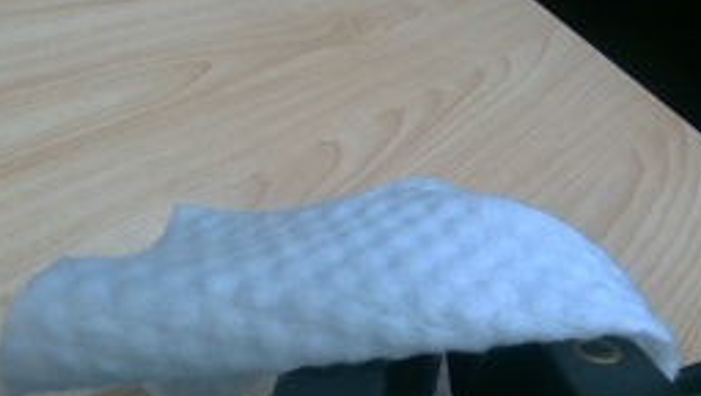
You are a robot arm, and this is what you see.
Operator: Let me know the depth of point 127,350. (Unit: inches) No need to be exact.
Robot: Depth: 3 inches.
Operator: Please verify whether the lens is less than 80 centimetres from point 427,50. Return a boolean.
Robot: true
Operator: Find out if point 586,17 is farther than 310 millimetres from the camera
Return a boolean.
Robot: true
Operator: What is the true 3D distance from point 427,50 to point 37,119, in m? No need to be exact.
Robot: I get 0.21 metres.
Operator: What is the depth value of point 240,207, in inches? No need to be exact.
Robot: I'd say 9 inches.
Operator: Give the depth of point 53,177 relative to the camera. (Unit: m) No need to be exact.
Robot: 0.20 metres or so.
